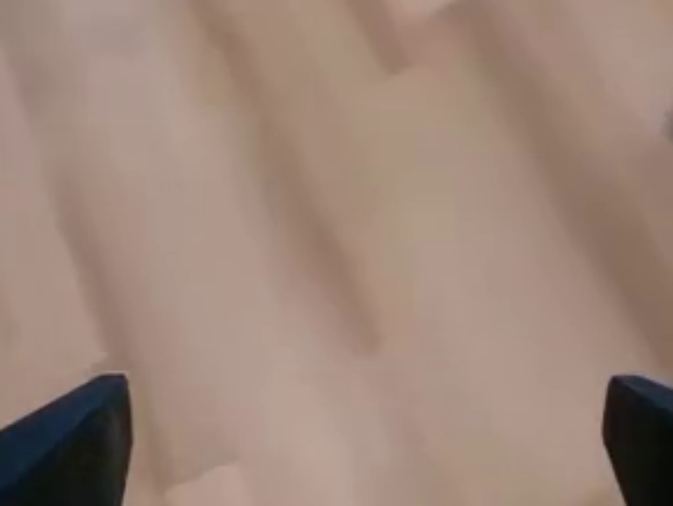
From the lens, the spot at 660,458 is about 0.097 m away.
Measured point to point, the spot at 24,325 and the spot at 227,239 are 0.127 m apart.
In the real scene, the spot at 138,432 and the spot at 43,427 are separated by 0.327 m, point to point.
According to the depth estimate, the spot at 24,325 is 0.425 m from the camera.
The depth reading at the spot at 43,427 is 0.083 m.
